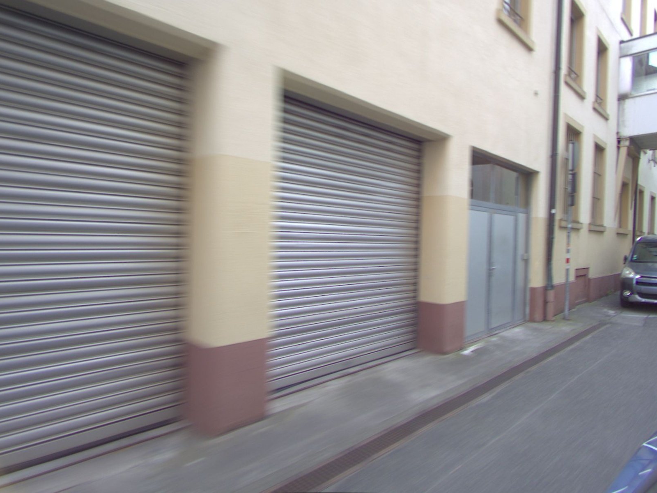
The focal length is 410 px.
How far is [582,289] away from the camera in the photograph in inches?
394

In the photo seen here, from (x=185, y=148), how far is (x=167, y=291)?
112 cm

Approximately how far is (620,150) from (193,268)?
1338cm

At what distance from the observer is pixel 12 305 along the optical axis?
2.55 meters

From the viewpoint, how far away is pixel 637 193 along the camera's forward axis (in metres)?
13.6

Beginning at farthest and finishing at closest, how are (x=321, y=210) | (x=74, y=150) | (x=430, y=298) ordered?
(x=430, y=298) > (x=321, y=210) > (x=74, y=150)

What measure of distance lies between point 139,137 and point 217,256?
42.1 inches

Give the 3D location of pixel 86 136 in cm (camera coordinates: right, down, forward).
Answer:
(-167, -73, 281)

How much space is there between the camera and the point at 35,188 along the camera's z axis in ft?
8.55

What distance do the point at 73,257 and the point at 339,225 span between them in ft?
8.47

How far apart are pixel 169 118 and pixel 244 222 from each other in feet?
3.20

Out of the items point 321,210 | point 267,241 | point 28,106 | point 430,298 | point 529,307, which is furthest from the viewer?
point 529,307

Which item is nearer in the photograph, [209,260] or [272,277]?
[209,260]

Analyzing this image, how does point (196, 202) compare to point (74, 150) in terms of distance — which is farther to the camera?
point (196, 202)

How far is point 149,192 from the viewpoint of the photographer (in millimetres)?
3126

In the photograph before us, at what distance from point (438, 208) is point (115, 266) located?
4.05 meters

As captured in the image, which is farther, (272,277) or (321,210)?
(321,210)

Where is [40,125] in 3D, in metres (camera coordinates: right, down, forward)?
(-1.85, -0.75, 2.61)

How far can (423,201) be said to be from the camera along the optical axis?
5715 millimetres

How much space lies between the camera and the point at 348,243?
469cm

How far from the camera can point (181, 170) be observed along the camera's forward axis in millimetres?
3282

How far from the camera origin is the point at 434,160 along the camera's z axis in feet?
18.3

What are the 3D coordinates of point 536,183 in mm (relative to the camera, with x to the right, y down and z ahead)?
(4024, -1173, 7864)
